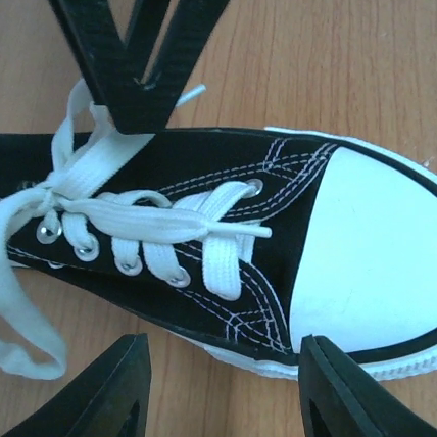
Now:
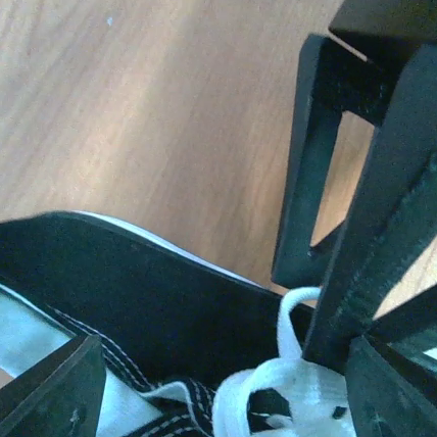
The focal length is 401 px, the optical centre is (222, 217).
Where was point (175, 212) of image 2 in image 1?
hidden
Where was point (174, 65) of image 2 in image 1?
[26, 58]
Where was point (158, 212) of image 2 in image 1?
hidden
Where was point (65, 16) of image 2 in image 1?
out of view
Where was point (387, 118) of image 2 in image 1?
moved
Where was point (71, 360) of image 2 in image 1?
on the gripper
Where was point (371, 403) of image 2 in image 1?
on the gripper
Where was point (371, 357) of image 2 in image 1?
on the gripper
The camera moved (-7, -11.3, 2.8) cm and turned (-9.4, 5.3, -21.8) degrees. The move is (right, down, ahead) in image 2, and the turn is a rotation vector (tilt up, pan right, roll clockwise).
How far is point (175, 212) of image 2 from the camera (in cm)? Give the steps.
Same point in image 1: hidden, so can't triangulate
Depth ≈ 17.7 cm
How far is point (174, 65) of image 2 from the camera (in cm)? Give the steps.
Same point in image 1: (26, 58)
Lens distortion: small
Corrected for the turn = (26, 58) rotated by (9.4, -5.3, 21.8) degrees = (55, -114)
Parallax in y = -114 - 65 = -179 px
Pixels from centre = -114 - 217 = -331 px
Depth = (focal length × move down - pixels from centre × move ahead) / parallax = (401 × (-11.3) - (-331) × 2.8) / (-179) = (-4531.3 - (-926.8)) / (-179) = -3604.5 / (-179) = 20.1 cm
